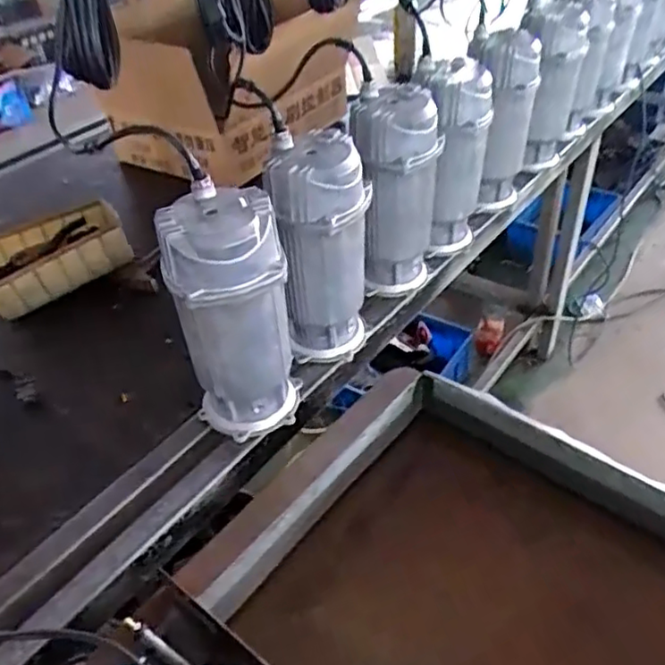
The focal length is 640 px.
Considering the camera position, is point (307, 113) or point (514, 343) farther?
point (514, 343)

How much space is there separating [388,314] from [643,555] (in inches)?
18.67

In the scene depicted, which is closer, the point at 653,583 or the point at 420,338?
the point at 653,583

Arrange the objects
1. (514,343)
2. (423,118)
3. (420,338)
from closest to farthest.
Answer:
(423,118) → (514,343) → (420,338)

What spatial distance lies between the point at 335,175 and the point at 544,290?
134.2 cm

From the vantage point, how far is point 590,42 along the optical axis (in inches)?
47.63

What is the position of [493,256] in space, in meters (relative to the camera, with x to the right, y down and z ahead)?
(0.628, -0.298, 2.489)

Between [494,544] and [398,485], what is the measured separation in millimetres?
152

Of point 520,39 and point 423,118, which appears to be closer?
point 423,118

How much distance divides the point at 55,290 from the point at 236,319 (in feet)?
1.790

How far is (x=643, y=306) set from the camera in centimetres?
226.7

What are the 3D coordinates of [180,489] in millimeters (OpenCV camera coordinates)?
(-181, 188, 765)

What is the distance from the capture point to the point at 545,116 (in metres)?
1.252

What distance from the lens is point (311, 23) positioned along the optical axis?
1217 mm

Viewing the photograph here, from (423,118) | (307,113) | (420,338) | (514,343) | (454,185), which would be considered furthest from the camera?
(420,338)

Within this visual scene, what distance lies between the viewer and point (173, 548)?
0.750m

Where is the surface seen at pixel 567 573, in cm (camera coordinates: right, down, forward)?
(28.9, 29.7, 78.7)

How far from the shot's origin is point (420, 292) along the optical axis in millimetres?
1067

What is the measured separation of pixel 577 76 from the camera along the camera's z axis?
1234mm

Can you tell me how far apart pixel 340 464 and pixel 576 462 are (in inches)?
11.56

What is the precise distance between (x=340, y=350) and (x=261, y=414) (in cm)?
16.0

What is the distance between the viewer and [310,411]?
884mm

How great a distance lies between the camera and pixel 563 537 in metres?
0.808
